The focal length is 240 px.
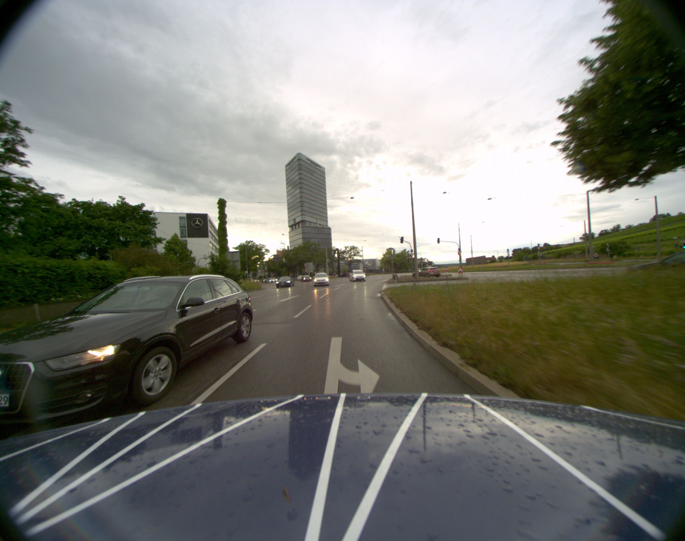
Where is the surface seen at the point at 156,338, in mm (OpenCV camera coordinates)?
(-2434, 851, 3128)

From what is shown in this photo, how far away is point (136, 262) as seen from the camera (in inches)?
695

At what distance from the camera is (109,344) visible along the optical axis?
267cm

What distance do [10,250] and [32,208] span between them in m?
2.26

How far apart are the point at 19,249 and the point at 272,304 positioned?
13.1m

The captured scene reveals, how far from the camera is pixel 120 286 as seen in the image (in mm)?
16199

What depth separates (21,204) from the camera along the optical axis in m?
12.3

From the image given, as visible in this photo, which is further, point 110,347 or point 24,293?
point 24,293

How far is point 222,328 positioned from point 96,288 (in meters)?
16.8

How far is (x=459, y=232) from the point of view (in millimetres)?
59341

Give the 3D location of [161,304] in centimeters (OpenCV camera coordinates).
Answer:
(-365, 63, 480)

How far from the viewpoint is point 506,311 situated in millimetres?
5547

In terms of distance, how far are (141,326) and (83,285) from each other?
16.5m

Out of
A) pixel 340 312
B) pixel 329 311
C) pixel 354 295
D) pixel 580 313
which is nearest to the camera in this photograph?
pixel 580 313

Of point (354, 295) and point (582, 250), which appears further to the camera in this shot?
point (582, 250)

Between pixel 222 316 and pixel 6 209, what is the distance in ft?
47.5

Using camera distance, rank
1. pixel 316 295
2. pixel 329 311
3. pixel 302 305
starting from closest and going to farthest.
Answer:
pixel 329 311
pixel 302 305
pixel 316 295

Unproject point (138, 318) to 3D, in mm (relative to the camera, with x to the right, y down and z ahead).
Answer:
(-3306, 738, 3881)

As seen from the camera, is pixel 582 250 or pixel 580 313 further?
pixel 582 250

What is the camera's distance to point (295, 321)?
8.25 metres

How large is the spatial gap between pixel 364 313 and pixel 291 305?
4636 mm

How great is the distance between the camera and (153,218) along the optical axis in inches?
1263

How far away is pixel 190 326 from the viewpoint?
3686 millimetres
